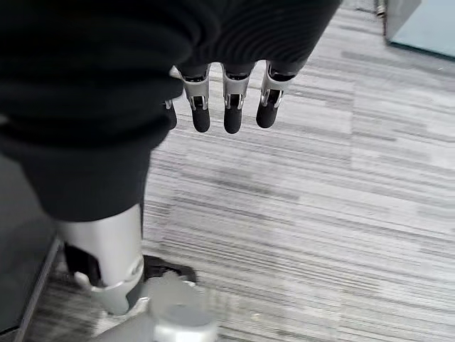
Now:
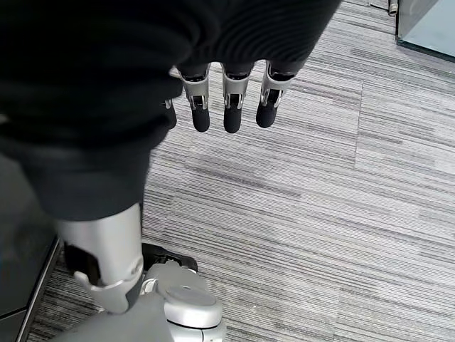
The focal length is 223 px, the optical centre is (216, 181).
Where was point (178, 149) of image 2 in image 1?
[175, 158]
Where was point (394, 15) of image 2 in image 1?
[381, 17]
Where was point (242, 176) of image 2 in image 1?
[239, 181]
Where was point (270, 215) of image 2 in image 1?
[269, 219]
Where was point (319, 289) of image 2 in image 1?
[321, 292]
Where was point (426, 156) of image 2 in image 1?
[420, 152]
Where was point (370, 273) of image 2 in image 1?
[372, 273]
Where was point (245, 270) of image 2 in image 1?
[246, 277]
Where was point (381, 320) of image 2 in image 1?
[385, 320]
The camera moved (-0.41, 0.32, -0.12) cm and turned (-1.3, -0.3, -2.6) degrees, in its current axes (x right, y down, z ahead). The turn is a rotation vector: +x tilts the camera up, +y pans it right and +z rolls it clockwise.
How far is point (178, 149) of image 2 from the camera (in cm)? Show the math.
Match in image 1: (175, 158)
Lens distortion: small
Corrected for the turn = (175, 158) rotated by (1.3, 0.3, 2.6) degrees = (177, 151)
Parallax in y = 151 − 149 = 2 px, too small to triangulate
Estimated depth ≈ 61.9 cm
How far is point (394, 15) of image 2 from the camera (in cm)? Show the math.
Match in image 1: (381, 17)
Lens distortion: small
Corrected for the turn = (381, 17) rotated by (1.3, 0.3, 2.6) degrees = (393, 16)
Parallax in x = 393 − 394 = -1 px, too small to triangulate
Estimated depth ≈ 75.6 cm
